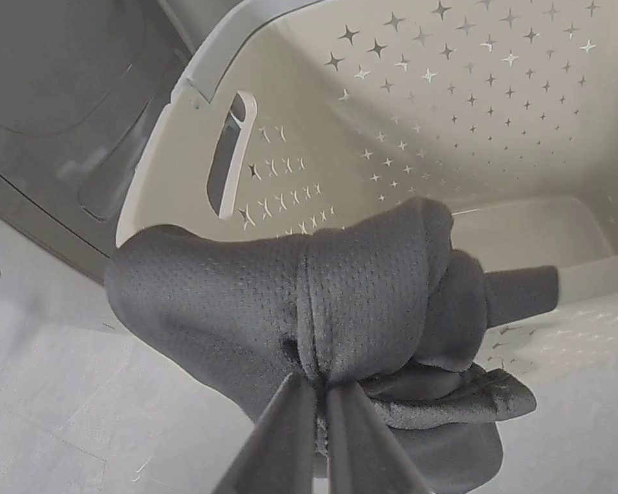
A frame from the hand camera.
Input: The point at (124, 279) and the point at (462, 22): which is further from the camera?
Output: The point at (462, 22).
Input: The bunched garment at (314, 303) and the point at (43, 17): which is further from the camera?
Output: The point at (43, 17).
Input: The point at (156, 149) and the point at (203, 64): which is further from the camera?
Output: The point at (203, 64).
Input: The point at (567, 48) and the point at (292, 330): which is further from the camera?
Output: The point at (567, 48).
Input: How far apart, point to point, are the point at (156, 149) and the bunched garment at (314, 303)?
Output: 0.119 meters.
